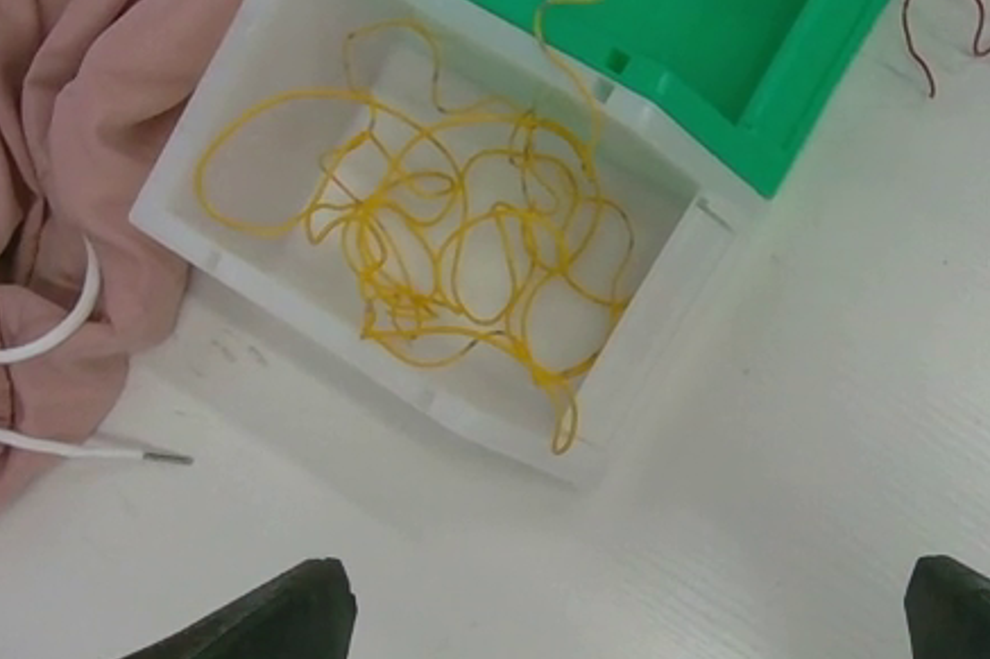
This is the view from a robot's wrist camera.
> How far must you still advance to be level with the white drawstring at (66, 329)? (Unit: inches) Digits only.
8
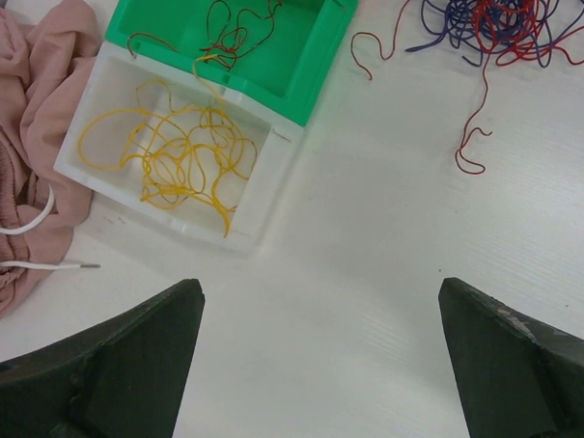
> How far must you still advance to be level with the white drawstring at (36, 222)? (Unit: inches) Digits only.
7
